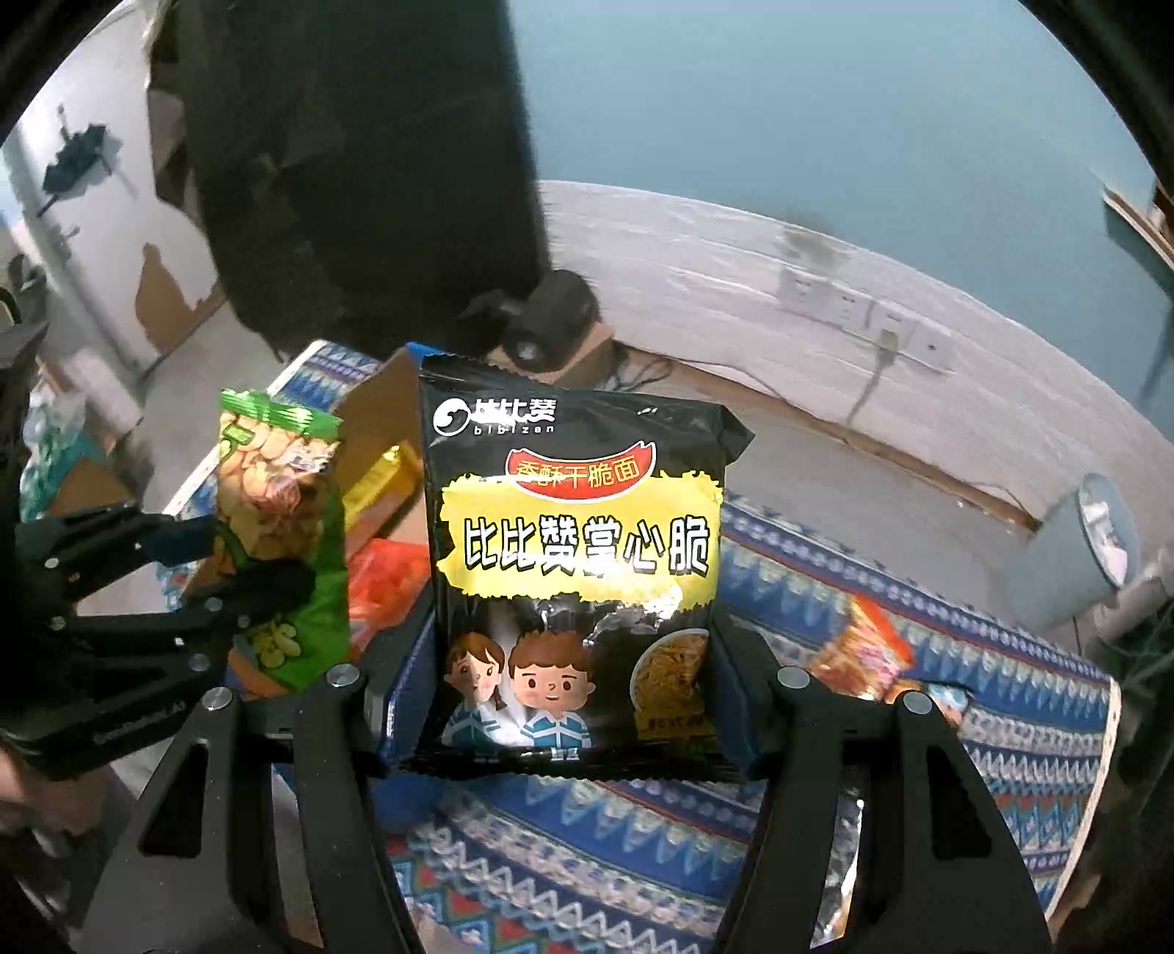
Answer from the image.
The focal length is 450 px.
### Tell me the width of the black noodle-snack bag in the real world. [cm] Digits only.
6.3

### How far apart, point to point, are the black noodle-snack bag @ x=577, y=508 and the patterned woven cloth @ x=523, y=836, in cm? Digits only.
26.3

